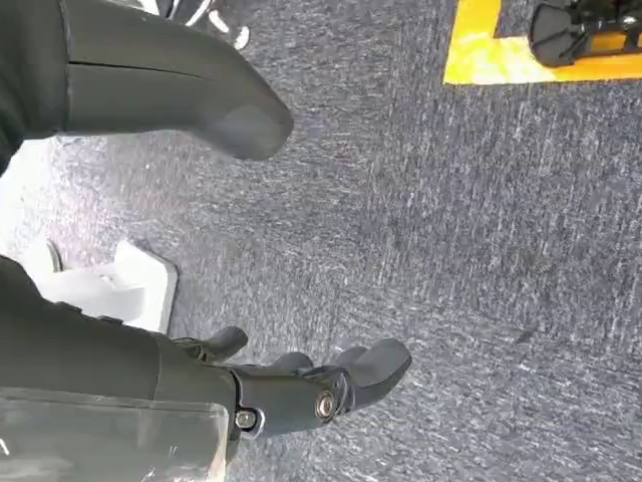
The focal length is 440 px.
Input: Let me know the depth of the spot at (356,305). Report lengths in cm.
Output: It's about 69.1 centimeters away.
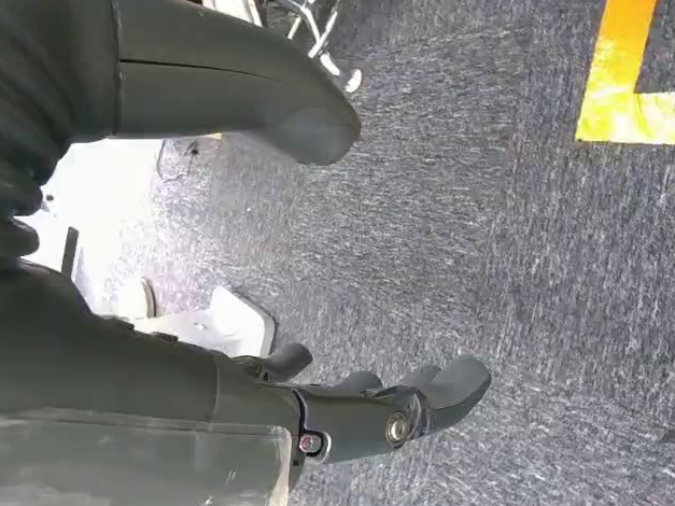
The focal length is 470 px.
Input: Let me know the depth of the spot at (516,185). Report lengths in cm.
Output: It's about 63.1 centimeters away.
